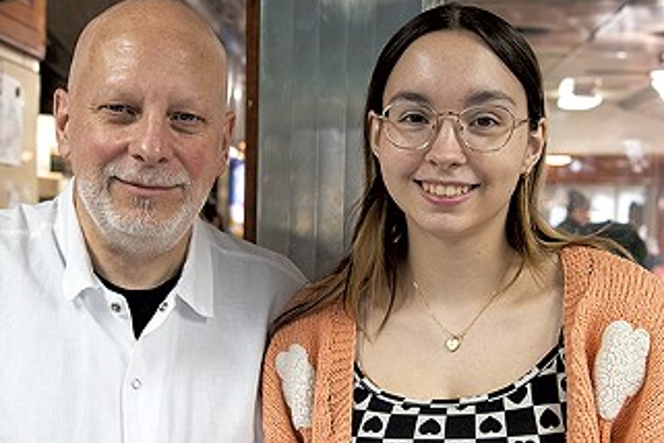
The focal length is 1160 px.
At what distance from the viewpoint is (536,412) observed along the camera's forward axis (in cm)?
174

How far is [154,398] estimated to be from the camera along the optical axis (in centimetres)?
186

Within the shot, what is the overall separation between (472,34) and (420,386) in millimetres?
558

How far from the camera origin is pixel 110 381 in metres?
1.86

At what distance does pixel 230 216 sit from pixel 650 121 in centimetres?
901

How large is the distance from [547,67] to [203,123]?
1.06 meters

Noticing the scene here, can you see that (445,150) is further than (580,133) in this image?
No

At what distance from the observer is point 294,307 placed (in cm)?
202

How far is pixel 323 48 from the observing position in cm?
241

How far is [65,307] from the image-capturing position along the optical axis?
1903 mm

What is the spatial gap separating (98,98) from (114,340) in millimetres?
395

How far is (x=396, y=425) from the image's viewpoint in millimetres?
1748

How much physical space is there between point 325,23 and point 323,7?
0.03 m

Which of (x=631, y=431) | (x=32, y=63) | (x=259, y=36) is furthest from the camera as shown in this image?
(x=32, y=63)

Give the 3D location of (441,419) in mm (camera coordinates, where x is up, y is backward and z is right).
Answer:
(-296, -1727, 164)

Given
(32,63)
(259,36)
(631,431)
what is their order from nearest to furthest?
(631,431) → (259,36) → (32,63)

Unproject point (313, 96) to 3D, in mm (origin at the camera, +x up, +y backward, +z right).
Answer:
(258, -2417, -39)

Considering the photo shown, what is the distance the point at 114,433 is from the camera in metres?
1.84

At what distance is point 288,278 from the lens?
216cm

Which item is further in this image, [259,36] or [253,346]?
[259,36]

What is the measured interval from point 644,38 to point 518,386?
1.13m

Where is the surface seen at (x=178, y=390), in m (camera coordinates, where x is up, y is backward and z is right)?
(-0.28, -1.88, -0.25)
